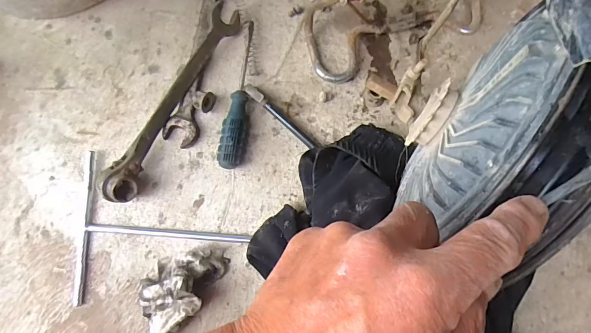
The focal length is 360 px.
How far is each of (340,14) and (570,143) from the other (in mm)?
362

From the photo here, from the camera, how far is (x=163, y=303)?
406mm

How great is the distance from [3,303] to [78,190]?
167 millimetres

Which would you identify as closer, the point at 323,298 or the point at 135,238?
the point at 323,298

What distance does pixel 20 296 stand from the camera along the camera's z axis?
1.471ft

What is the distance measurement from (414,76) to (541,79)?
0.319 feet

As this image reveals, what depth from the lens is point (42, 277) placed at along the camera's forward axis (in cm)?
44.9

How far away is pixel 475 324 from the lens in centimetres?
15.8

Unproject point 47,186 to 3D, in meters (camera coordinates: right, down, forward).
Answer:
(-0.315, 0.025, 0.457)

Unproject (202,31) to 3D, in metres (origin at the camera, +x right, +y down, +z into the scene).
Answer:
(-0.122, -0.178, 0.476)

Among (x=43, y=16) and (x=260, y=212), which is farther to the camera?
(x=43, y=16)

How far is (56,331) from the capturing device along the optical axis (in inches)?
17.28

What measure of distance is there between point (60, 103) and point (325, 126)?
1.149ft

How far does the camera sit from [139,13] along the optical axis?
504 mm

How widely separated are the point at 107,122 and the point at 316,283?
1.381 feet

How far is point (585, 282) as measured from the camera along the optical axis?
43.2 cm

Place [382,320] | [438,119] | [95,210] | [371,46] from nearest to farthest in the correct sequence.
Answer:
[382,320], [438,119], [95,210], [371,46]

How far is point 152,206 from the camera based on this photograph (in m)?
0.449

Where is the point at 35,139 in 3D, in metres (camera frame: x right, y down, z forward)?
(-0.336, -0.035, 0.467)

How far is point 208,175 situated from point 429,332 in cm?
36.2

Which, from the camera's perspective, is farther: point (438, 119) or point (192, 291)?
point (192, 291)

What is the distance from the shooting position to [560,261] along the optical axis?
43.6cm

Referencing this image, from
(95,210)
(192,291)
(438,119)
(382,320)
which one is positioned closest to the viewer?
(382,320)
